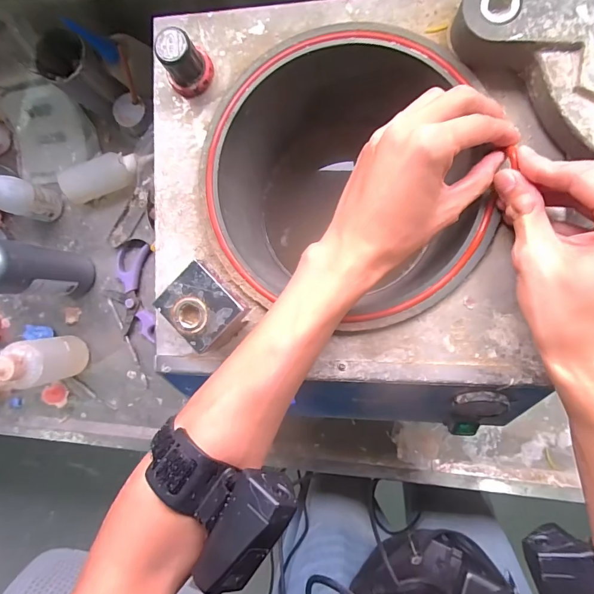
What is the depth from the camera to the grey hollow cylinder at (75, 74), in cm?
49.2
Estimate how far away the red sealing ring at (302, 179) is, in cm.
28.7
